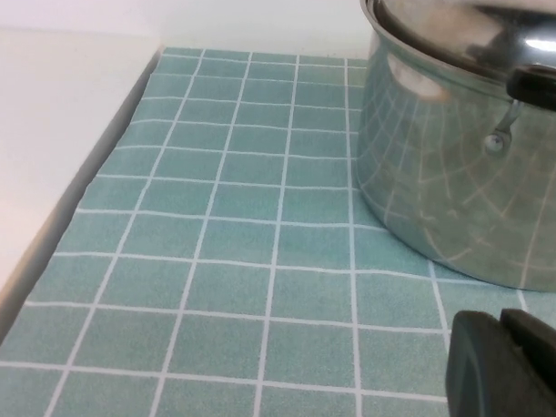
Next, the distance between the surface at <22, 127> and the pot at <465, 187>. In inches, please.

10.7 in

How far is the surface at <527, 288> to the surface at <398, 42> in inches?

5.0 in

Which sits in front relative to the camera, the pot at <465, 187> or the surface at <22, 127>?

the pot at <465, 187>

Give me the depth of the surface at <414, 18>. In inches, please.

8.9 in

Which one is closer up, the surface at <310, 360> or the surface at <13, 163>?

the surface at <310, 360>

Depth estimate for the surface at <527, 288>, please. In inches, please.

10.0 in

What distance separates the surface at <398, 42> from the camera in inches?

8.8 in

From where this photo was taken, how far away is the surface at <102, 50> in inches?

17.4 in

